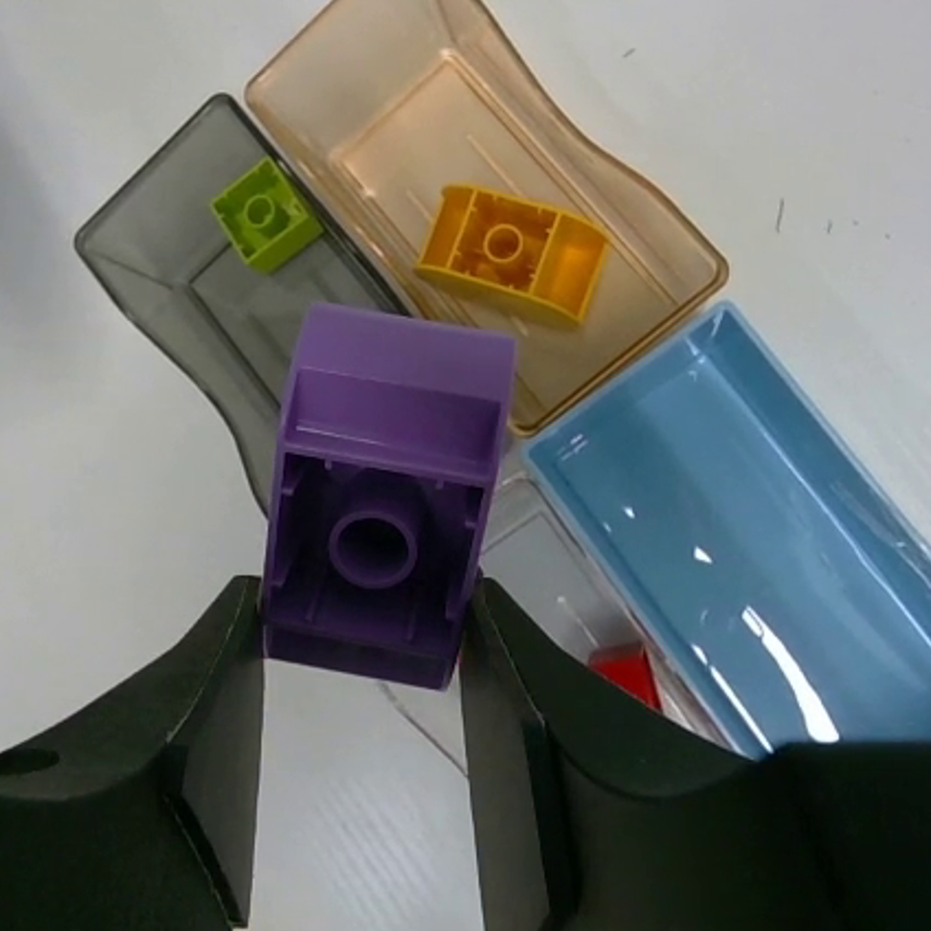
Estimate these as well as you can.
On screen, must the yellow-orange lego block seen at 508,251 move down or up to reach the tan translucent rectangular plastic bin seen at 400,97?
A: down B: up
B
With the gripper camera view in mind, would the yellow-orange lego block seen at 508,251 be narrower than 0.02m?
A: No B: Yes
A
